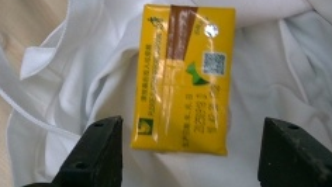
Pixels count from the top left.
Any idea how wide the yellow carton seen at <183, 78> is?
Roughly 0.038m.
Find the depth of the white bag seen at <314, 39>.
Close to 0.221m.
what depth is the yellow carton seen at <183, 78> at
It's roughly 0.127m from the lens.
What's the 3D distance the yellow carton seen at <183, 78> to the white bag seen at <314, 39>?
They're about 0.144m apart.
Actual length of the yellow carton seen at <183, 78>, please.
That's around 0.061m.
